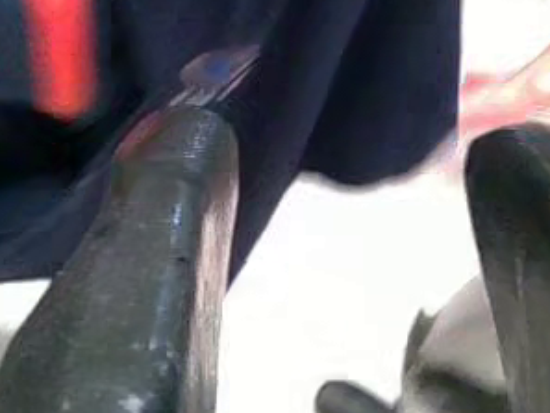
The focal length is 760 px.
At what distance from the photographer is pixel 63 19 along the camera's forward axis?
0.226m

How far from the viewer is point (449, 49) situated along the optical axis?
32.8cm

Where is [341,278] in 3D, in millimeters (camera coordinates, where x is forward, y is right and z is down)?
(928, 83, 85)

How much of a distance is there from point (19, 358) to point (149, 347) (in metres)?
0.010

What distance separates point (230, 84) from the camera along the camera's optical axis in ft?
1.058

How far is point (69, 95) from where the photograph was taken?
25.9 centimetres

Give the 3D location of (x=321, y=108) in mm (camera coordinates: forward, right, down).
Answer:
(336, 22, -45)

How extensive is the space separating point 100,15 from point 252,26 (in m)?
0.069

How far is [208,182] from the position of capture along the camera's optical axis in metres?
0.079

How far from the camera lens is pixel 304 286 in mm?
911

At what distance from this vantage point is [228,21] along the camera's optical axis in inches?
11.85

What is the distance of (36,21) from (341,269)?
73.5 cm

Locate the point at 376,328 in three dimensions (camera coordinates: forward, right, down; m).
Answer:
(0.909, 0.122, 0.142)

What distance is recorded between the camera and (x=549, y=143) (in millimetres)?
86

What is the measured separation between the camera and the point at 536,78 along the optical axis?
903mm
